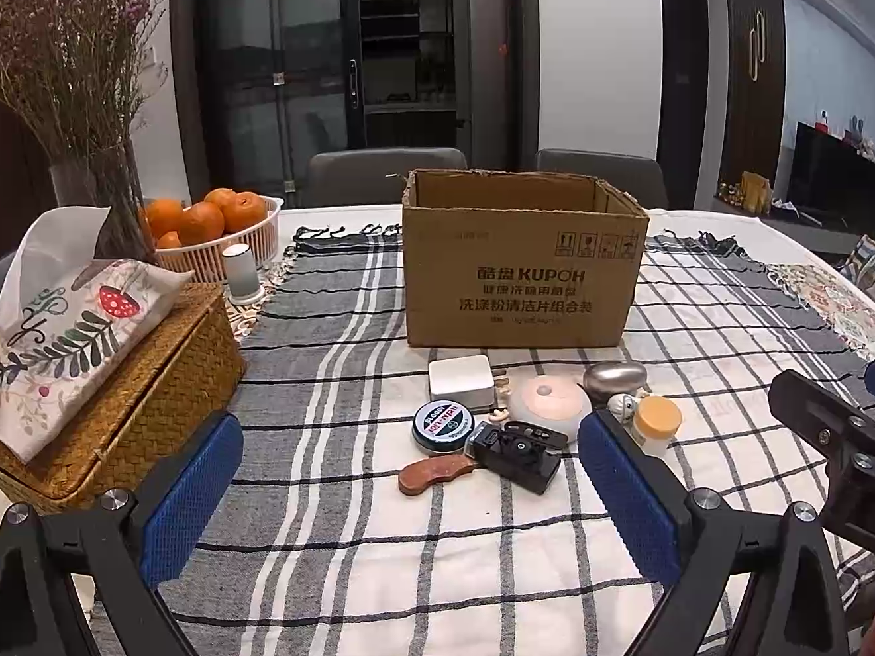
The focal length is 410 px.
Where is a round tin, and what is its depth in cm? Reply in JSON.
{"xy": [442, 425], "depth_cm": 30.2}
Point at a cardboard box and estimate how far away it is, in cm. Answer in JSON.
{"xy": [508, 258], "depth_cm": 35.4}
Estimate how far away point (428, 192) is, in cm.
47.4
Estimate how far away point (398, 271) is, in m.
0.574
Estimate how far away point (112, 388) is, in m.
0.229
